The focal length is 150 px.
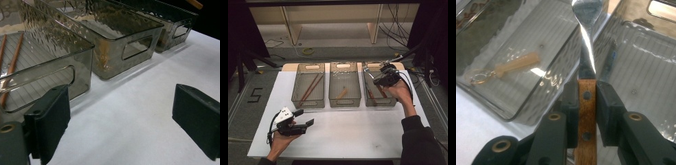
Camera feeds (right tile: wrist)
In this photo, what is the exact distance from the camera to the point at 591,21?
0.314ft

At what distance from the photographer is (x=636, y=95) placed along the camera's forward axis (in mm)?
230

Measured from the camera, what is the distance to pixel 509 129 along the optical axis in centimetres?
23.9

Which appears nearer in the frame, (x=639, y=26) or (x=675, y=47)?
(x=675, y=47)

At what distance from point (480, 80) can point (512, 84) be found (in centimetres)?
6.3

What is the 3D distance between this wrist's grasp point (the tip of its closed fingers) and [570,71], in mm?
144

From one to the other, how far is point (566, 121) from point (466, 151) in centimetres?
24.4

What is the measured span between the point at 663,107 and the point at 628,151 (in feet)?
0.651

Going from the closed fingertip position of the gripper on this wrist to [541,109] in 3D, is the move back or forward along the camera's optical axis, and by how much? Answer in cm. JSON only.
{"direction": "forward", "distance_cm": 11.6}

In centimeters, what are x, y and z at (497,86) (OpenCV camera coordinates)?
(-12.0, 0.8, 26.8)

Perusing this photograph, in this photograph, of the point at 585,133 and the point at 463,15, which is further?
the point at 463,15

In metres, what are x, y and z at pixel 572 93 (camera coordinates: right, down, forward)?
(0.004, 0.006, 0.080)

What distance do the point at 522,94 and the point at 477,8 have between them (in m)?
0.160

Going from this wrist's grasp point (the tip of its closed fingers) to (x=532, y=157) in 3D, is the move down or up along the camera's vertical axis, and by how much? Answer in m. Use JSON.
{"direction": "down", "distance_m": 0.016}

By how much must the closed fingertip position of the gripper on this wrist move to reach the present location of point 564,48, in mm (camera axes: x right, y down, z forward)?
(-16, -53, 84)

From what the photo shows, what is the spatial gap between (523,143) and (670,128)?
8.80 inches

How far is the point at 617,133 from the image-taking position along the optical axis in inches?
2.79

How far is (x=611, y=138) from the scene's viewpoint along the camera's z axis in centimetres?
7.1

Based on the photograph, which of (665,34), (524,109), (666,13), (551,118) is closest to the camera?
(551,118)

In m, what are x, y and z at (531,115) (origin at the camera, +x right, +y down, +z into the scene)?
(-0.047, 0.045, 0.205)

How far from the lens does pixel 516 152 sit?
56mm

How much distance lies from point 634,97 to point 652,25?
14.1 cm

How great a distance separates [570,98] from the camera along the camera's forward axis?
3.00 inches

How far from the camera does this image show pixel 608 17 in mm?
201

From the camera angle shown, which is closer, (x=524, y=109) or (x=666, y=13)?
(x=524, y=109)

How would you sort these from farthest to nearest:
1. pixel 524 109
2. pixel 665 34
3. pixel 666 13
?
pixel 665 34 > pixel 666 13 > pixel 524 109

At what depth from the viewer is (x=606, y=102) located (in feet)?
0.235
